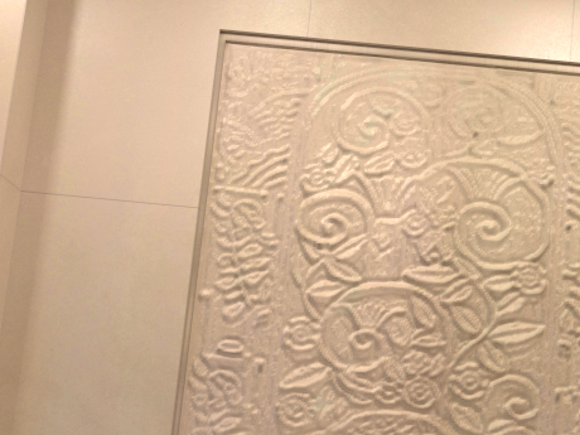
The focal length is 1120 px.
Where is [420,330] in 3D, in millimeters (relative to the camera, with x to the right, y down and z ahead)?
(307, 267, 2609)

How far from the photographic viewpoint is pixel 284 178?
271cm

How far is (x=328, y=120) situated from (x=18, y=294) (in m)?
0.84

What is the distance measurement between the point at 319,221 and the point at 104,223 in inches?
20.1

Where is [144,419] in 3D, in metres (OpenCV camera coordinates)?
(-0.33, 0.47, 2.58)

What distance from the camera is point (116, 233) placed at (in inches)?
105

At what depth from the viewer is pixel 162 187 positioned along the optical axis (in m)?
2.69

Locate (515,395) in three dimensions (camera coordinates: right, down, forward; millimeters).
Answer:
(525, 415, 2566)

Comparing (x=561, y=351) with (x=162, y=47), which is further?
(x=162, y=47)

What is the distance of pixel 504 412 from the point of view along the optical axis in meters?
2.56

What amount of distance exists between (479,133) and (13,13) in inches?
44.2

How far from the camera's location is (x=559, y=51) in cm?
271

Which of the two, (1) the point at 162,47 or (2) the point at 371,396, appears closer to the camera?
(2) the point at 371,396

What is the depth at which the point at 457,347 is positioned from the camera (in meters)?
2.60

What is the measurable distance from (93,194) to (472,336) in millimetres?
956

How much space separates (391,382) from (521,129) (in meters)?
0.69

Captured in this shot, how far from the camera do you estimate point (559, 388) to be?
256 cm

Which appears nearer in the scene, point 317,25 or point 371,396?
point 371,396

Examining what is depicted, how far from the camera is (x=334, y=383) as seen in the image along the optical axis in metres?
2.59

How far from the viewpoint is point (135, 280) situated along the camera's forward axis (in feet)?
8.69

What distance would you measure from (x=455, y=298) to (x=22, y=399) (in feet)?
3.40
